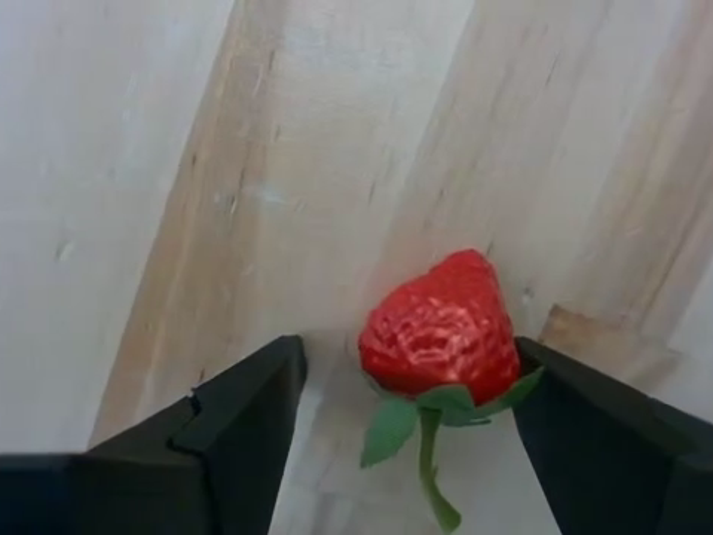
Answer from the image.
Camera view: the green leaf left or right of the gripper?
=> right
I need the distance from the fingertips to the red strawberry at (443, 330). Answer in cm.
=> about 2.1 centimeters
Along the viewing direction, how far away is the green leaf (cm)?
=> about 9.3 centimeters
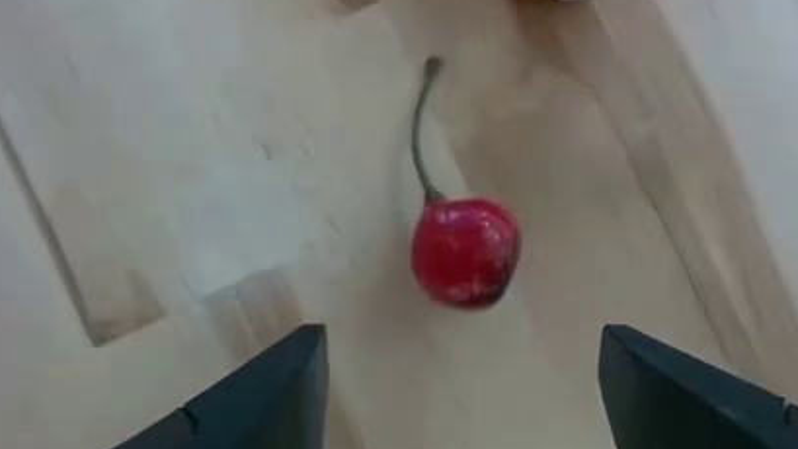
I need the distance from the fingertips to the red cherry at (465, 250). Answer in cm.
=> about 2.0 centimeters
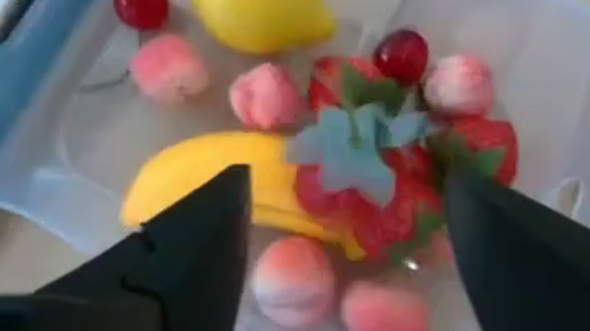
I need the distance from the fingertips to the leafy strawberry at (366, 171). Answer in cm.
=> about 6.7 centimeters
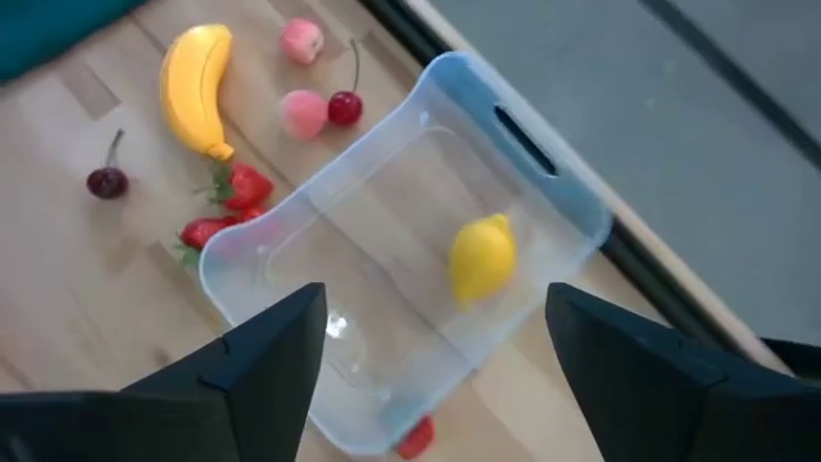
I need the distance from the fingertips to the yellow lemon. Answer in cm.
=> about 15.8 centimeters
